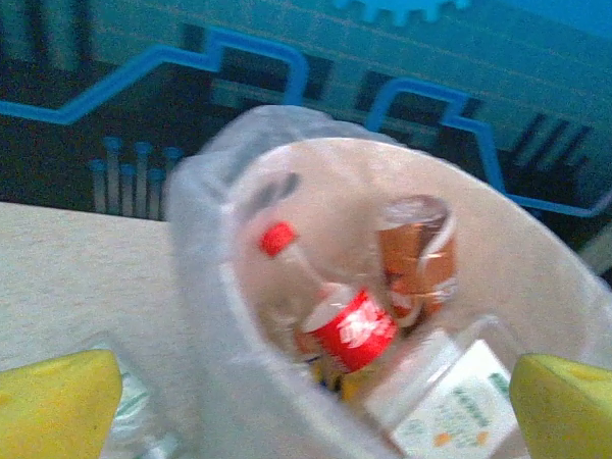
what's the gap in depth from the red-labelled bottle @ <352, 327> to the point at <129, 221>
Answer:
28.1 cm
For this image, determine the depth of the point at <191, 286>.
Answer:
18.6 cm
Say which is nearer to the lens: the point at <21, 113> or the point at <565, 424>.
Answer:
the point at <565, 424>
